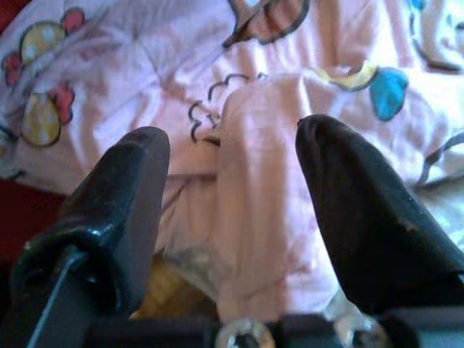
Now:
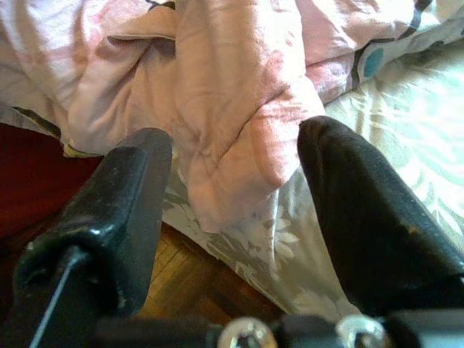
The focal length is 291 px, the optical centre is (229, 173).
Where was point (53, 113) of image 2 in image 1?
hidden
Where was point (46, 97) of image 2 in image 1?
hidden
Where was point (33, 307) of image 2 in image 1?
on the gripper
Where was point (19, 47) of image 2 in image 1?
[84, 160]
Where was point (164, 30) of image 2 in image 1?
[206, 169]
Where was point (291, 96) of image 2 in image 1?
[310, 270]
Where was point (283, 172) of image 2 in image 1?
hidden
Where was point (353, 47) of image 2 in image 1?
hidden
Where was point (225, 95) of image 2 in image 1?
[255, 255]
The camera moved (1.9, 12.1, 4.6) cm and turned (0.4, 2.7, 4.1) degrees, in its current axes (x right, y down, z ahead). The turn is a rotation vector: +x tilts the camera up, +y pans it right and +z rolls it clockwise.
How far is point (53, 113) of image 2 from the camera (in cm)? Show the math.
Same point in image 1: hidden, so can't triangulate
Depth by eye ≈ 30.6 cm
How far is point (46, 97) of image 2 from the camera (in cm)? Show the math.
Same point in image 1: hidden, so can't triangulate
Depth by eye ≈ 29.7 cm
